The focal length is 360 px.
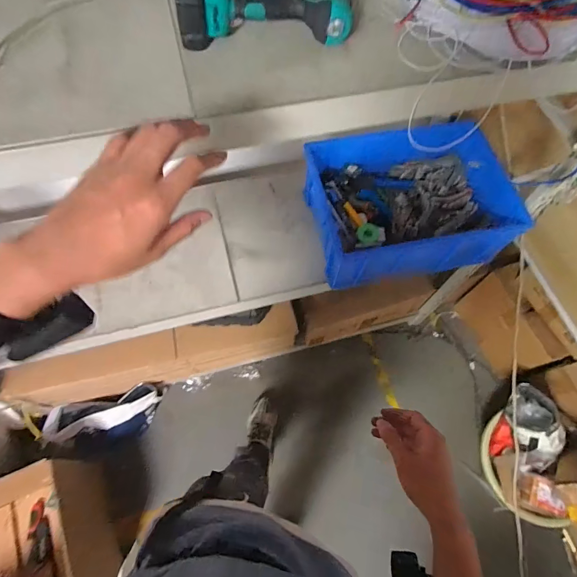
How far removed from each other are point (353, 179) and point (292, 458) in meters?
1.10

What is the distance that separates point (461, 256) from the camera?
3.036 feet

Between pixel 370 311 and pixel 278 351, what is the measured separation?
1.232 ft

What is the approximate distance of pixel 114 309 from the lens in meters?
0.92

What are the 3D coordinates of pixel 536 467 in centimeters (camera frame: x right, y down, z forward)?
(82.0, 59.1, 120.0)

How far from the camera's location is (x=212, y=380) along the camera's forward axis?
1466mm

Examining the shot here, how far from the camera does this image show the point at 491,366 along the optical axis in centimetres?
151.7

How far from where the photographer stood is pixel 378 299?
4.371 ft

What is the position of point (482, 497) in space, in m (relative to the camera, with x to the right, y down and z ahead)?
(0.755, 0.814, 1.415)

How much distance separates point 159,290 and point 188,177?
72.4cm

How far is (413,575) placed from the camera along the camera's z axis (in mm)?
400

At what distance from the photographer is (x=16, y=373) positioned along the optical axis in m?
1.01

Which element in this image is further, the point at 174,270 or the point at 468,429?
the point at 468,429

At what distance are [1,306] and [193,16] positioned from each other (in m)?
0.40

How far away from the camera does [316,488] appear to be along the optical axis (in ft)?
4.58

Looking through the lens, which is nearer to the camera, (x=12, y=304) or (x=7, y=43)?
(x=12, y=304)

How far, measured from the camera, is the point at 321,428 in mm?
1466

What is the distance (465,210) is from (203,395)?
114.8 cm

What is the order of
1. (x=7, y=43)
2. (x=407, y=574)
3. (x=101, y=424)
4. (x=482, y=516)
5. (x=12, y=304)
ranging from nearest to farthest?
(x=12, y=304) → (x=407, y=574) → (x=7, y=43) → (x=101, y=424) → (x=482, y=516)

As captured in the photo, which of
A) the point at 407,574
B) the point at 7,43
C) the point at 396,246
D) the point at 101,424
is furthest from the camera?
the point at 101,424

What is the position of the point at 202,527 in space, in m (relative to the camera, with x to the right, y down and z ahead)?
(-0.118, 0.328, 0.499)

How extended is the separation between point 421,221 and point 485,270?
2.346ft
